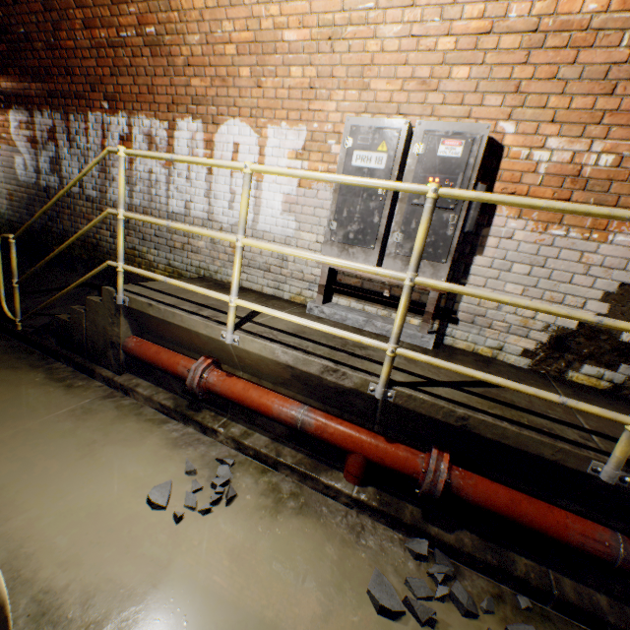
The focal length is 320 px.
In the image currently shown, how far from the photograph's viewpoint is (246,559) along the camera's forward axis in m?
1.83

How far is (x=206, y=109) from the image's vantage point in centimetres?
374

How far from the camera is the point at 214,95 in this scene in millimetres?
3639

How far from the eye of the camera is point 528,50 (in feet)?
7.91

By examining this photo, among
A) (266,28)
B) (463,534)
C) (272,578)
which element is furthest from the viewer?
(266,28)

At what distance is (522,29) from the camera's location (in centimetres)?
236

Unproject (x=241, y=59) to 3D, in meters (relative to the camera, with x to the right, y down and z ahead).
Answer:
(-0.78, -2.71, 3.34)

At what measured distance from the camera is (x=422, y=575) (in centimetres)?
193

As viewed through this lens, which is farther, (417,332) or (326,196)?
(326,196)

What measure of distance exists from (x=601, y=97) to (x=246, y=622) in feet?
13.4

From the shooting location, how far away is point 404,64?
2773 mm

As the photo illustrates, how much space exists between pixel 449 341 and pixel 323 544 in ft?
7.06

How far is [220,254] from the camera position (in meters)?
4.14

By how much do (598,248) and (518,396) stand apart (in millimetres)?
1457

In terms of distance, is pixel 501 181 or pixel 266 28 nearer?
pixel 501 181

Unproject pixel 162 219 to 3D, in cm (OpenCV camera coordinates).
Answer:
(-213, -134, 441)

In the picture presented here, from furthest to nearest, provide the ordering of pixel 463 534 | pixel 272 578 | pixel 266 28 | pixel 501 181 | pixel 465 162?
1. pixel 266 28
2. pixel 501 181
3. pixel 465 162
4. pixel 463 534
5. pixel 272 578

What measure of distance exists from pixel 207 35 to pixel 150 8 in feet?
2.47

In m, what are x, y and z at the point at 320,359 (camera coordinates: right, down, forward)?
(0.04, 0.33, 2.29)

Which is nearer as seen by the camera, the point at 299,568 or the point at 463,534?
the point at 299,568

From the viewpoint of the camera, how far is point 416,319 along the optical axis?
330 cm

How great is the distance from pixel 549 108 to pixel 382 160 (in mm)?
1323

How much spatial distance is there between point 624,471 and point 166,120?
537 cm
